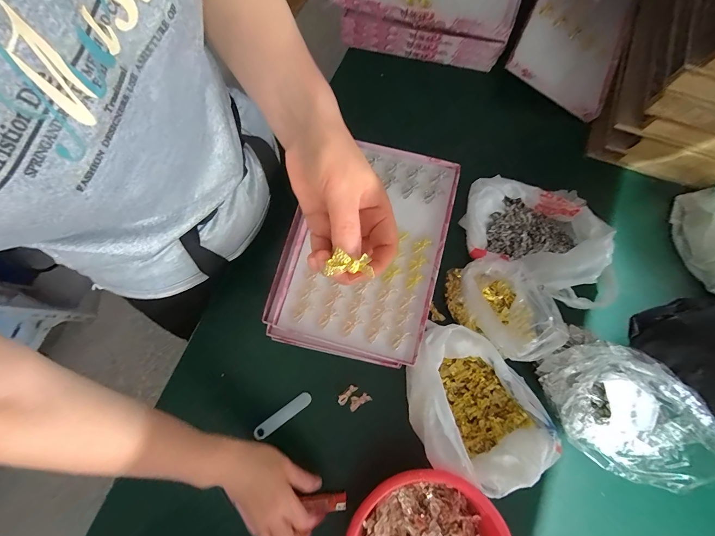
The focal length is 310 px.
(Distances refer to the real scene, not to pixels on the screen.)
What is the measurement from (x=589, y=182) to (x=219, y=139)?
608 millimetres

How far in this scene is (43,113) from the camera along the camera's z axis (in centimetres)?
16.3

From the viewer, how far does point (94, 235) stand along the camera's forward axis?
0.940 feet

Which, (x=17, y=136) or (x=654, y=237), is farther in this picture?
(x=654, y=237)

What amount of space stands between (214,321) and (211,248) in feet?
0.541

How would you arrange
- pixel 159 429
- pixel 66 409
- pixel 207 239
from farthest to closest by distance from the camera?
pixel 207 239 > pixel 159 429 > pixel 66 409

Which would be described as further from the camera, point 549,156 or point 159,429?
point 549,156

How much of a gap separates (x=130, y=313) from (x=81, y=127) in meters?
1.395

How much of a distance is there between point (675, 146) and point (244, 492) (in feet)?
2.469

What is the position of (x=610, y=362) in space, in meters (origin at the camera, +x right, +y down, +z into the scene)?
(0.328, 0.123, 0.397)

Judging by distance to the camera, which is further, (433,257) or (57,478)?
(57,478)

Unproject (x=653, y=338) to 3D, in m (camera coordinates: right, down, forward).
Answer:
(0.432, 0.104, 0.448)

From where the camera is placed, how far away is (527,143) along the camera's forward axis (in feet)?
1.954

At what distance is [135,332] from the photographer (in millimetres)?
1247

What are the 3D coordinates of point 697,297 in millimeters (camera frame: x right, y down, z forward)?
(510, 44, 460)

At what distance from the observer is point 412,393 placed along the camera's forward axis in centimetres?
43.0

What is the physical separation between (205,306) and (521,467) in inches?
19.39

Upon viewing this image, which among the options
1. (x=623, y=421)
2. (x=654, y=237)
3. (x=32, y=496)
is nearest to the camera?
(x=623, y=421)

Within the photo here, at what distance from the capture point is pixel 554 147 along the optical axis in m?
0.566

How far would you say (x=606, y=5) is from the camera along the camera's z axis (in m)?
0.555

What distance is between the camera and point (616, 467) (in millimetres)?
390

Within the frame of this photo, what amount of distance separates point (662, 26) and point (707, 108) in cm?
15.5

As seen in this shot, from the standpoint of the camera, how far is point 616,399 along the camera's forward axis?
416 mm
